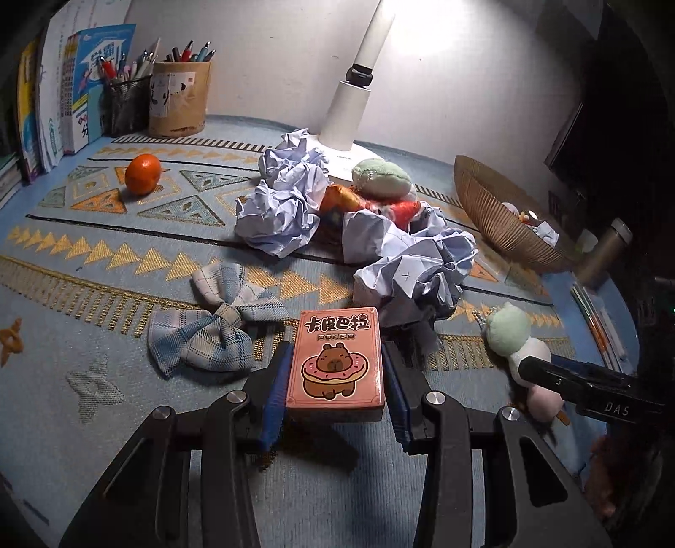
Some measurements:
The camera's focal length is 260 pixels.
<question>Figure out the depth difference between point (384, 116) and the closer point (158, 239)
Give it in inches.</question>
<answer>~8.1 inches</answer>
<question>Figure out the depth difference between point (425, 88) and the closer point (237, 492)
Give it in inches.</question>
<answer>~11.3 inches</answer>
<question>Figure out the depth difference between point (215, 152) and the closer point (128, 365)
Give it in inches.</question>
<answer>~6.9 inches</answer>
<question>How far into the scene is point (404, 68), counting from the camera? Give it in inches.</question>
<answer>~11.9 inches</answer>
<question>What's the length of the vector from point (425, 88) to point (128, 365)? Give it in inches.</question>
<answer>~20.0 inches</answer>
